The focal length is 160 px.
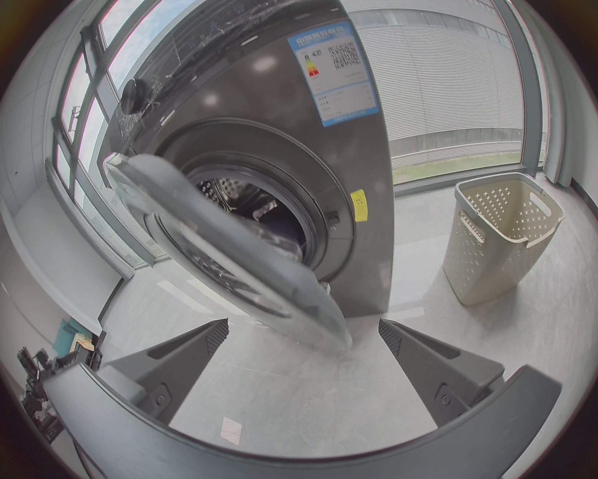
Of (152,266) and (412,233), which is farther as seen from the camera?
(152,266)

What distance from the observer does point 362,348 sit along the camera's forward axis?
1.508 ft

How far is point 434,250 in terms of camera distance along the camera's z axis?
23.04 inches

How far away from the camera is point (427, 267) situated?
0.56m

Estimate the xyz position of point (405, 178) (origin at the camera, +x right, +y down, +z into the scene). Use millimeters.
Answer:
(676, -386, 888)

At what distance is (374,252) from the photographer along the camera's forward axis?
0.954ft

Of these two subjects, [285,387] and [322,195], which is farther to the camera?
[285,387]

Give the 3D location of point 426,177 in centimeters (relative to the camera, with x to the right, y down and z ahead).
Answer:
(83.1, -40.4, 85.6)

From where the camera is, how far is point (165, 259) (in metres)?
1.82

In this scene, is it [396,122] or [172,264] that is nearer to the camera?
[396,122]

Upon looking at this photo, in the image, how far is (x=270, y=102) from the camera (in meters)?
0.15

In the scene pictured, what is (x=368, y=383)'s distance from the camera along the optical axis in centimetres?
37.2

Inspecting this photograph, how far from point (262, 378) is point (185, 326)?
0.67 metres

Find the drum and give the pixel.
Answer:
(240,190)

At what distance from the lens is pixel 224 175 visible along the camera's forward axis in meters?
0.22

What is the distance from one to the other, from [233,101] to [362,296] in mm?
493

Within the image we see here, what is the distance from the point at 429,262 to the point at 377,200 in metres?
0.57

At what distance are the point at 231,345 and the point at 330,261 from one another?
2.177 feet
